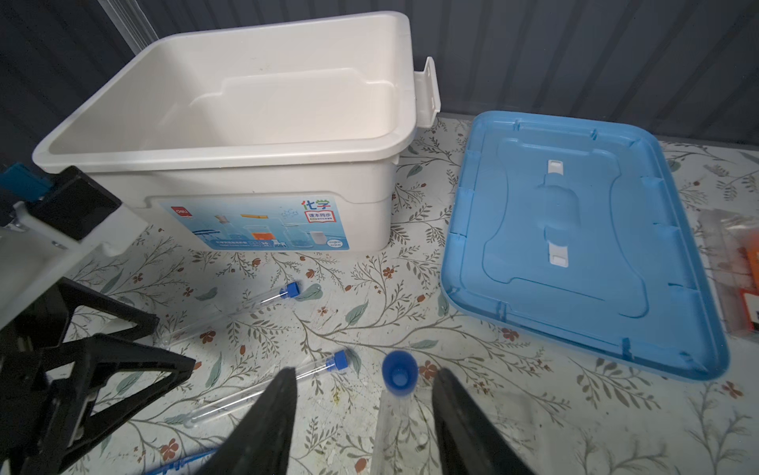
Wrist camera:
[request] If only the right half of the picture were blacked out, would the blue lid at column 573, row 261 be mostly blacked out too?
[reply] yes
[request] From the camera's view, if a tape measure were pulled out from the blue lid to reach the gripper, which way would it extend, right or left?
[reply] left
